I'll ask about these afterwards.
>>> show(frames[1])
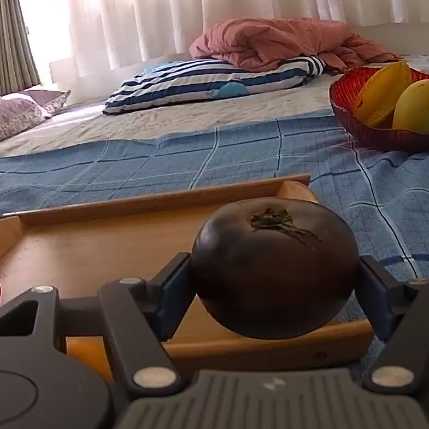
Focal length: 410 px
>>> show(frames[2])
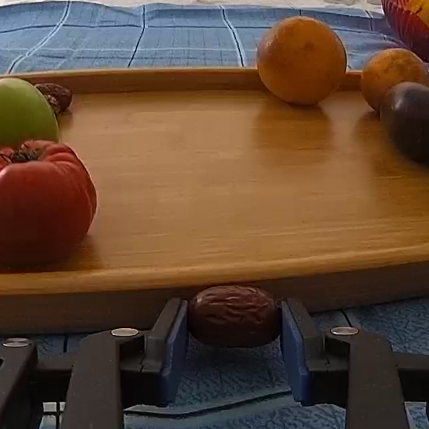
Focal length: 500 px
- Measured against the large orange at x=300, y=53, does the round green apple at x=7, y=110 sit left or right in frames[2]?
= left
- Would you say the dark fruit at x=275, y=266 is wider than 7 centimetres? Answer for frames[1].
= no
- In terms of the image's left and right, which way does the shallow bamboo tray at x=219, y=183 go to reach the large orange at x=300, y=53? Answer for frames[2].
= right
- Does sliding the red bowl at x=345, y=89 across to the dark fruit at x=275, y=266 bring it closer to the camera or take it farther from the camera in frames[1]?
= closer
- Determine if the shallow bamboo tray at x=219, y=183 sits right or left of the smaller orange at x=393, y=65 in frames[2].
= left
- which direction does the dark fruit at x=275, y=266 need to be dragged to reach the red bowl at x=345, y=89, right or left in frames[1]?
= right
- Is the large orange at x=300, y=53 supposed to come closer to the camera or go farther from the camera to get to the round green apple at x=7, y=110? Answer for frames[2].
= closer
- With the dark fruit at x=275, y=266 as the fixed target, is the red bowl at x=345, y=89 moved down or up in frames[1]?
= down
